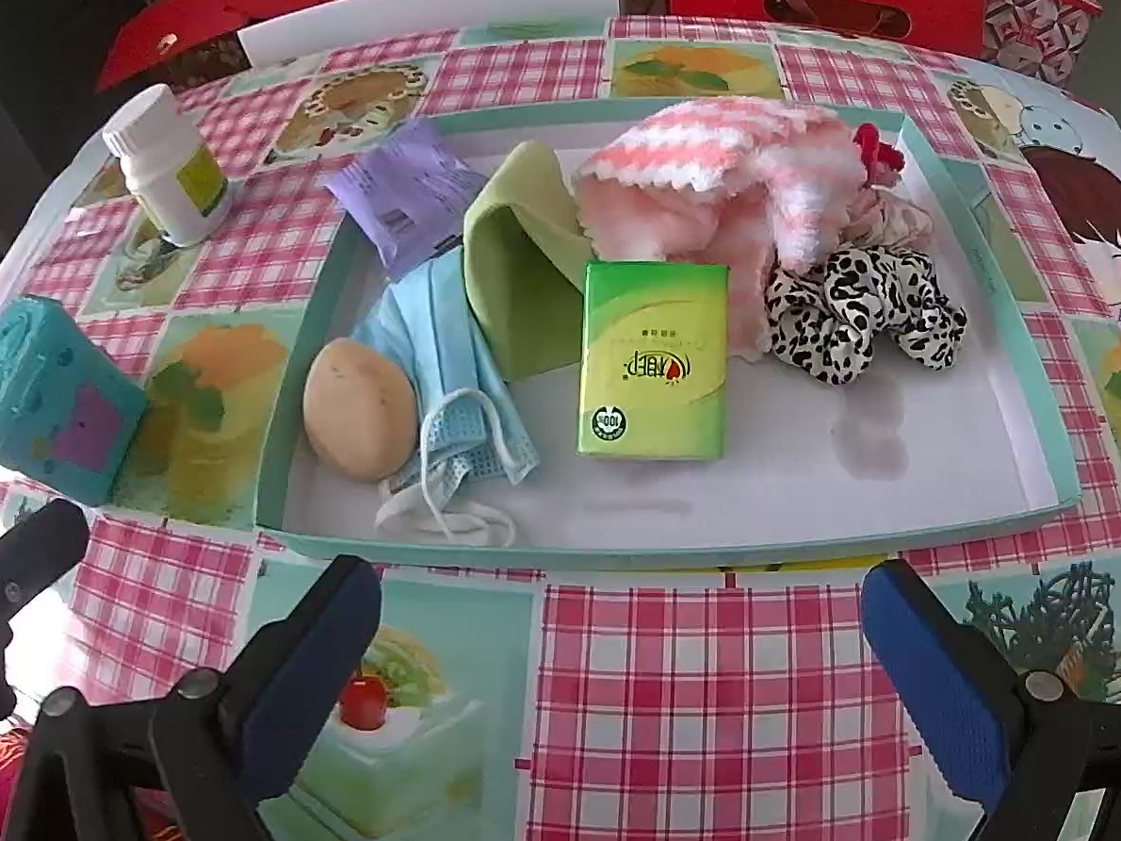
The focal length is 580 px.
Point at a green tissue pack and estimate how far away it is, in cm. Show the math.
Position in the image: (654, 320)
Opposite edges: (650, 459), (657, 262)
Span in the image = √((657 - 650)² + (459 - 262)²) = 197 px
Actual span ≈ 6.2 cm
Depth = focal length × actual span / span in the image = 580 × 6.2 / 197 = 18.3 cm
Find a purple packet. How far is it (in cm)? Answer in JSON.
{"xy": [408, 192], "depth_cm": 22.8}
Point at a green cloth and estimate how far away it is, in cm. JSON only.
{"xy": [528, 252], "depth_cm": 19.8}
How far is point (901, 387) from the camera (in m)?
0.211
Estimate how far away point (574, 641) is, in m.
0.173
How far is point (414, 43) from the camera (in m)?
0.387
